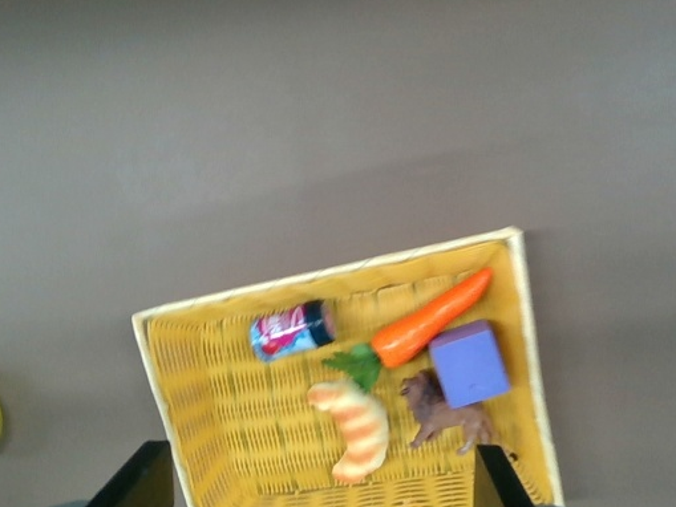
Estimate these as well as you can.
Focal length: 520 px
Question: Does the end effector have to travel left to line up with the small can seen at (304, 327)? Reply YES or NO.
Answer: YES

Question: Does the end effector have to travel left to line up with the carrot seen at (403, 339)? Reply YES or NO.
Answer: NO

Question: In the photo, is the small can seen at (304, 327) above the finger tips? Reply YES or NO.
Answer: YES

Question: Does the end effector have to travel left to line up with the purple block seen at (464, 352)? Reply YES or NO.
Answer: NO

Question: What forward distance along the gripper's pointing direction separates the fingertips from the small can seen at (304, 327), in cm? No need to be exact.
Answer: Approx. 35 cm

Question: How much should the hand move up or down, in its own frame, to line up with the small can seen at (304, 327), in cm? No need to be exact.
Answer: 4 cm down

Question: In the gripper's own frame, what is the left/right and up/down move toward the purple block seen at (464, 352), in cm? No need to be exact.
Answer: 11 cm to the right; 6 cm down

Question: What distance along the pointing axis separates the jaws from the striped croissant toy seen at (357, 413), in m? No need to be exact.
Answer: Approx. 0.35 m

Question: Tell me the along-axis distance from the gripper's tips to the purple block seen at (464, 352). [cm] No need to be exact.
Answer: Approx. 31 cm

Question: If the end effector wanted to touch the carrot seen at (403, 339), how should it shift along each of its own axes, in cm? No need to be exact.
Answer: 5 cm to the right; 5 cm down; 34 cm forward

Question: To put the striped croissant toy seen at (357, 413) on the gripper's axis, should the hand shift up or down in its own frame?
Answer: Down

